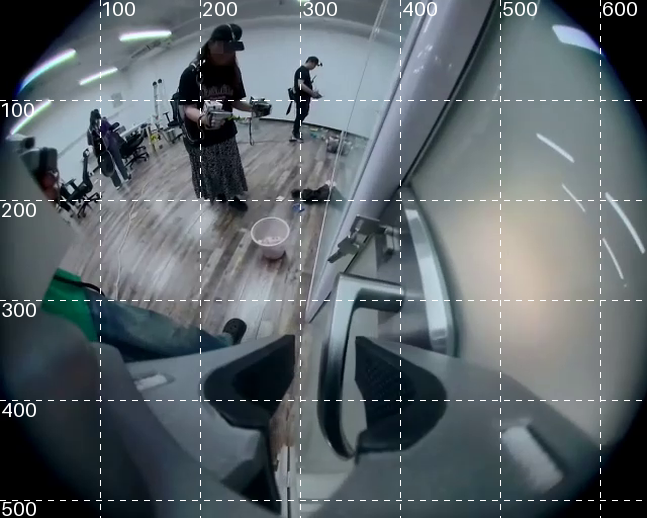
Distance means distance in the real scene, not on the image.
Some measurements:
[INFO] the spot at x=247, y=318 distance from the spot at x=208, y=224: 100.2 centimetres
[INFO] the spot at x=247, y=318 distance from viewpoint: 93.6 centimetres
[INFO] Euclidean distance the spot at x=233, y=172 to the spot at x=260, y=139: 199.1 centimetres
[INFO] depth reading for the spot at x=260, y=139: 240.0 centimetres
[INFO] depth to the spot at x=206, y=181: 111.2 centimetres
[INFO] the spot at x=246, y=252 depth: 117.5 centimetres
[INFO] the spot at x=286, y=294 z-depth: 107.3 centimetres
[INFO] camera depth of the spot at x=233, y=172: 120.5 centimetres
